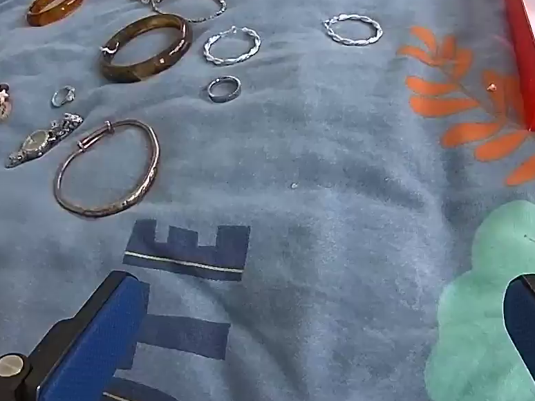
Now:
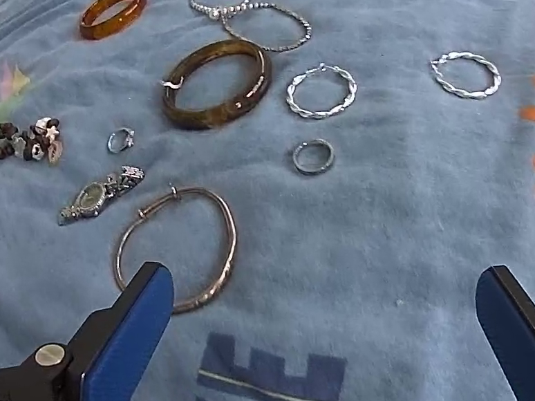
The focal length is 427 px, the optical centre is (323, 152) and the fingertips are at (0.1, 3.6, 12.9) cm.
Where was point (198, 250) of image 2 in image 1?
[128, 165]
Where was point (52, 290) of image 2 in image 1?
out of view
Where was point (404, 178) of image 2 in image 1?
[296, 95]
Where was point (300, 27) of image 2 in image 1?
[217, 3]
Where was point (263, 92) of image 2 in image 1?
[184, 50]
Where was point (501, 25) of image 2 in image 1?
out of view
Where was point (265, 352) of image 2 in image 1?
[181, 228]
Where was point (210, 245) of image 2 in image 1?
[137, 160]
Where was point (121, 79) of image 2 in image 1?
[65, 52]
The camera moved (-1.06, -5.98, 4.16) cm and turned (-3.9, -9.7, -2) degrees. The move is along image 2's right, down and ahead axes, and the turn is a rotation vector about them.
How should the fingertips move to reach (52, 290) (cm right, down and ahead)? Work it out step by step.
In image 1: out of view, so can't triangulate
Depth by eye ≈ 18.9 cm
Right of the camera ≈ -14.7 cm
Down from the camera ≈ 7.5 cm
Offset = (right, down, depth) − fingertips = (-14.7, 7.5, 18.9) − (0.1, 3.6, 12.9) = (-14.8, 3.9, 6.0) cm
Would the fingertips close on that exact spot? no
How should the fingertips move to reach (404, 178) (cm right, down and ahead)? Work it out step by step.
In image 1: (296, 95)
Lens distortion: small
Without the rotation = (296, 95) rotated by (3.9, 9.7, 2) degrees = (371, 65)
Disparity in y = 65 − 178 = -113 px
Pixels from centre = 65 − 152 = -87 px
Depth = (focal length × move down − pixels from centre × move ahead) ÷ disparity = (427 × (-5.98) − (-87) × 4.16) ÷ (-113) = (-2553.46 − (-361.92)) ÷ (-113) = -2191.54 ÷ (-113) = 19.4 cm
Right of the camera = (x − centre x) × depth ÷ focal length = (404 − 323) × 19.4 ÷ 427 = 3.7 cm
Down from the camera = (y − centre y) × depth ÷ focal length = (178 − 152) × 19.4 ÷ 427 = 1.2 cm
Offset = (right, down, depth) − fingertips = (3.7, 1.2, 19.4) − (0.1, 3.6, 12.9) = (3.6, -2.4, 6.5) cm
Would the fingertips close on that exact spot? no
